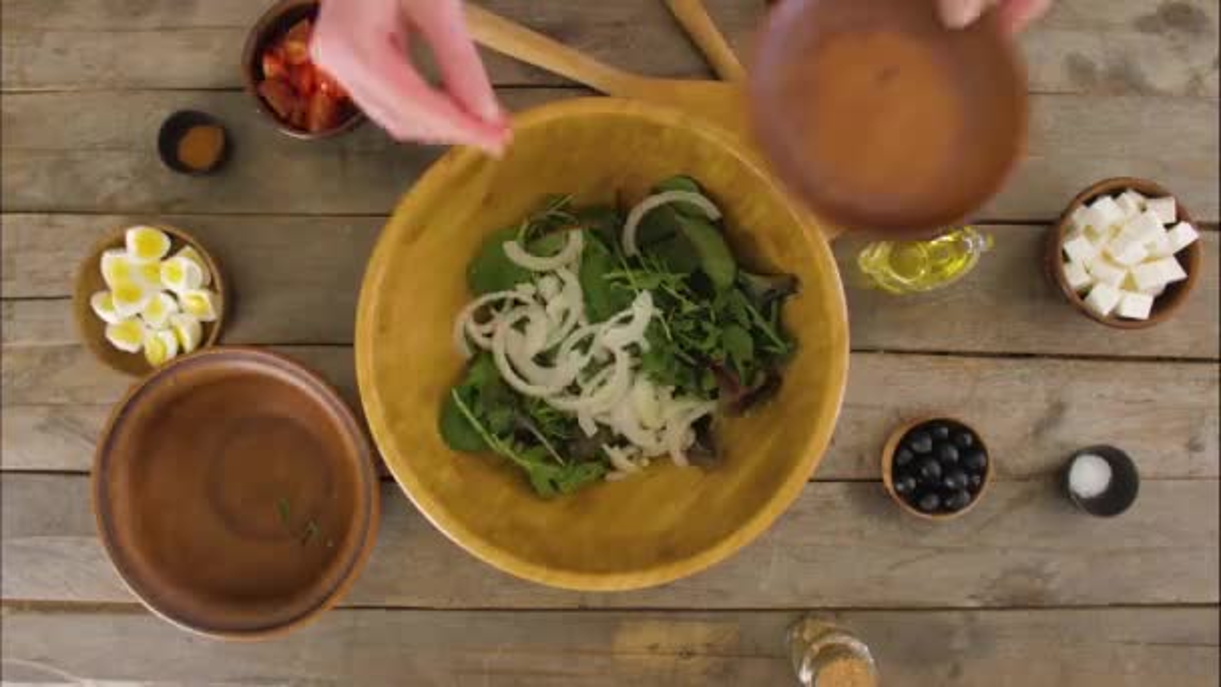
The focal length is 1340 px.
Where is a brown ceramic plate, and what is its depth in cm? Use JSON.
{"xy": [235, 493], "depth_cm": 89.5}
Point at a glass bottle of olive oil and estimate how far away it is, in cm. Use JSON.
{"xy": [922, 262], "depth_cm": 88.7}
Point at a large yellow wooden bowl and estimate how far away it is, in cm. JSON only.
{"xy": [649, 501], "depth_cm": 84.5}
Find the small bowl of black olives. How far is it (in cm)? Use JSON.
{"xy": [936, 467], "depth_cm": 88.6}
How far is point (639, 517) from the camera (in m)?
0.839
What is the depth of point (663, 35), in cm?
94.4
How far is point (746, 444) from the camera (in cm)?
83.3
